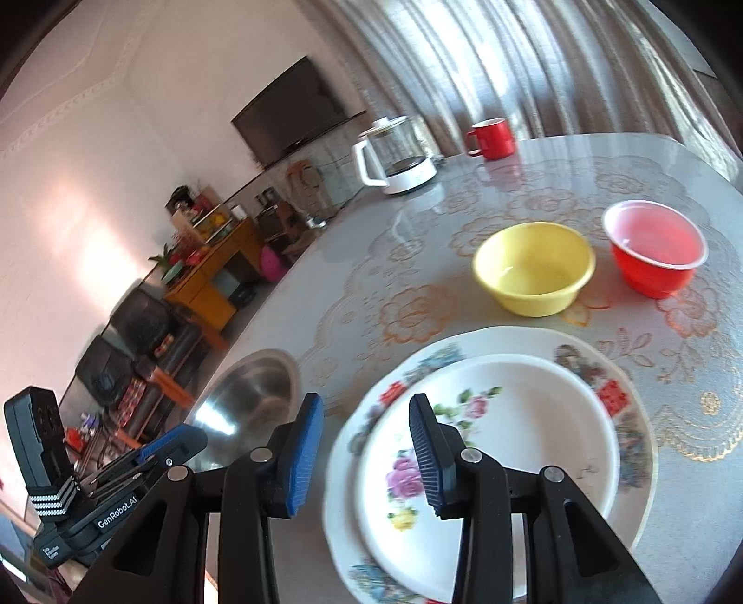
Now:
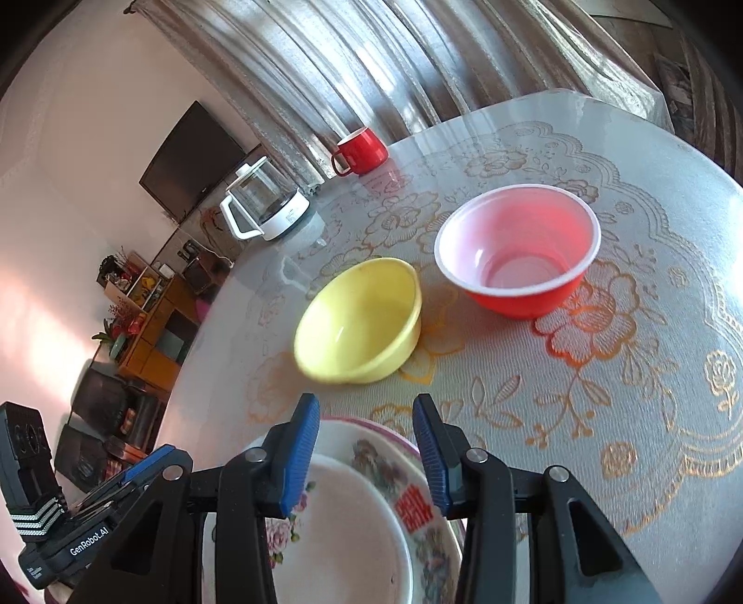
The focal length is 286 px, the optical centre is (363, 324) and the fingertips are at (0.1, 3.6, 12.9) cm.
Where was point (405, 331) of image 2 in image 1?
[583, 278]
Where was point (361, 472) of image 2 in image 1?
[563, 371]
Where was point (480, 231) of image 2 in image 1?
[628, 226]
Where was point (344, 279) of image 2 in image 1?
[515, 230]
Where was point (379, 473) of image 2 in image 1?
[579, 372]
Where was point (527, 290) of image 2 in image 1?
[677, 267]
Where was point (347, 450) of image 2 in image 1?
[549, 353]
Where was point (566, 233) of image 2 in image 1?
[683, 246]
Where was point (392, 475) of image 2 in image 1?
[591, 374]
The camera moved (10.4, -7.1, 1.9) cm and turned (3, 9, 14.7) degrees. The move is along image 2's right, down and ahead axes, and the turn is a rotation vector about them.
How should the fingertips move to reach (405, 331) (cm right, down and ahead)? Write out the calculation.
Match in image 1: (583, 278)
Lens distortion: too large to triangulate
Estimated depth ≈ 17.5 cm
Right of the camera = (x − centre x) × depth ÷ focal length = (405 − 363) × 17.5 ÷ 286 = 2.6 cm
Down from the camera = (y − centre y) × depth ÷ focal length = (331 − 324) × 17.5 ÷ 286 = 0.4 cm
From the fingertips = (right, down, depth) − fingertips = (2.6, 0.4, 17.5) − (0.1, 3.6, 12.9) = (2.5, -3.2, 4.6) cm
Would closing now pinch that exact spot? no
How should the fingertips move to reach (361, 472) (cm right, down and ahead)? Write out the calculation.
Match in image 1: (563, 371)
Lens distortion: too large to triangulate
Estimated depth ≈ 13.7 cm
Right of the camera ≈ -0.1 cm
Down from the camera ≈ 7.8 cm
From the fingertips = (right, down, depth) − fingertips = (-0.1, 7.8, 13.7) − (0.1, 3.6, 12.9) = (-0.2, 4.2, 0.8) cm
Would closing now pinch that exact spot? no
